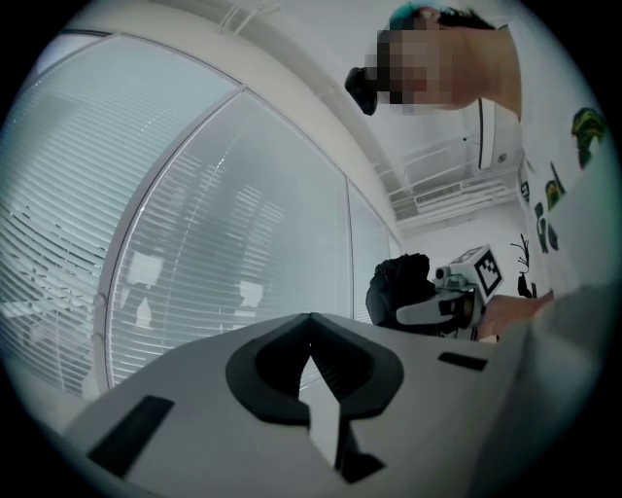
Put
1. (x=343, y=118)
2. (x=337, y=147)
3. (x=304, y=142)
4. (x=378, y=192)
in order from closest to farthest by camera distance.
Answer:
(x=304, y=142) < (x=337, y=147) < (x=343, y=118) < (x=378, y=192)

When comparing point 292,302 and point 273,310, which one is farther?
point 292,302

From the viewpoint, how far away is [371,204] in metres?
1.999

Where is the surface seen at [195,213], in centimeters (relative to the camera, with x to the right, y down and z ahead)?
(-38.8, -11.8, 41.3)

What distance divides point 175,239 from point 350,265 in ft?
3.455

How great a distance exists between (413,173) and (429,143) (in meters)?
0.788

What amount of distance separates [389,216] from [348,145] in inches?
63.83

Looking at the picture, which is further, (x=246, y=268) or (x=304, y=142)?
(x=304, y=142)

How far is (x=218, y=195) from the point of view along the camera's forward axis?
48.6 centimetres

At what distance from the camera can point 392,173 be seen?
9.441 ft

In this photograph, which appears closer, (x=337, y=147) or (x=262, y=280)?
(x=262, y=280)

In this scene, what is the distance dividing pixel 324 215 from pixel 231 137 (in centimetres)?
72.2

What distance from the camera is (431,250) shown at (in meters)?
3.058

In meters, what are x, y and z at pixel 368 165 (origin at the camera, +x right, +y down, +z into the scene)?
(1.164, -1.667, 2.613)

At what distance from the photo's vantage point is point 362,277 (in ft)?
3.980

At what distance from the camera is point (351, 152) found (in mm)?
1975

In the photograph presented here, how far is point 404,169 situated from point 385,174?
1.485ft

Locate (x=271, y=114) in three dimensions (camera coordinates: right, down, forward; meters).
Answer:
(-0.295, -1.008, 0.851)

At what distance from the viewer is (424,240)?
3.243 meters

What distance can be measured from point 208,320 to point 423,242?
432.7cm

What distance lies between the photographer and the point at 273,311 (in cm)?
55.5

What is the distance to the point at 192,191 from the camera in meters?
0.414

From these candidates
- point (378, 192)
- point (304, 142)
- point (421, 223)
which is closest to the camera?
point (304, 142)
